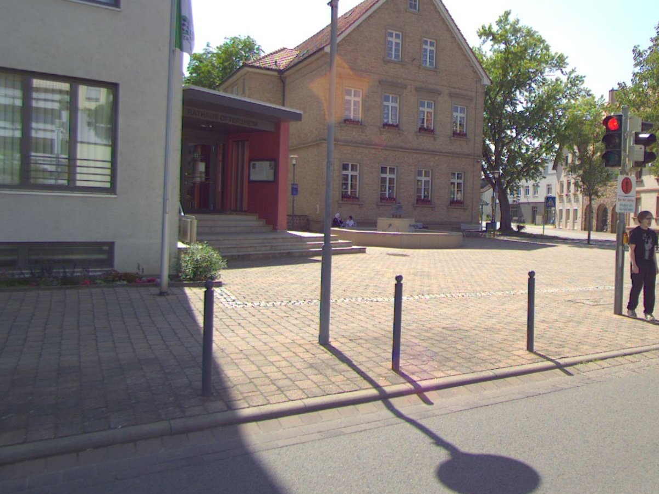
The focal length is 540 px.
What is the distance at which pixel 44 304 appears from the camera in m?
7.59

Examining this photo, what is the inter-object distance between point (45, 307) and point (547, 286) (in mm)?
8754

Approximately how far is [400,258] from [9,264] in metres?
8.94

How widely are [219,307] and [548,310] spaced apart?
4969 millimetres

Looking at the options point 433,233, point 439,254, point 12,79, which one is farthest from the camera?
point 433,233

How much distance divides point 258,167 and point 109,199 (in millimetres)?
8323

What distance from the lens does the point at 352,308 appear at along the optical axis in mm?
8066

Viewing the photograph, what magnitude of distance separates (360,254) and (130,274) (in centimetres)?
751

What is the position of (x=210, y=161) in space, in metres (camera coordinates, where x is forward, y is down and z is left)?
(19.22, -2.84, 4.05)

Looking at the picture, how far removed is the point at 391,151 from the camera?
31585mm

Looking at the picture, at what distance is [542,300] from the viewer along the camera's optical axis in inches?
356

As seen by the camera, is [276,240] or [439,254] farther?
[439,254]

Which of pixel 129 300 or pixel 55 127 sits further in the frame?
pixel 55 127

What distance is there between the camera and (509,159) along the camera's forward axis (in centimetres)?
3920

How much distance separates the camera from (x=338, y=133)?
30.2 metres

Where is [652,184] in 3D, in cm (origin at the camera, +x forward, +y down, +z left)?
(4261, -505, -2731)

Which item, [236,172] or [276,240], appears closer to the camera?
[276,240]

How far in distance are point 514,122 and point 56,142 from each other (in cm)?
3270

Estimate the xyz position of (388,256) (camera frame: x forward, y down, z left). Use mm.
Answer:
(15526, 263, -1712)

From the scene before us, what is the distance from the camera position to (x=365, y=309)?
8.13m

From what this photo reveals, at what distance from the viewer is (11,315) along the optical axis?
22.7ft

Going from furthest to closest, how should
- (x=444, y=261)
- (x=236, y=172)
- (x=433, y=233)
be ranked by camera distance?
(x=433, y=233) → (x=236, y=172) → (x=444, y=261)

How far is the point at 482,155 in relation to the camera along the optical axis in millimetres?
40545
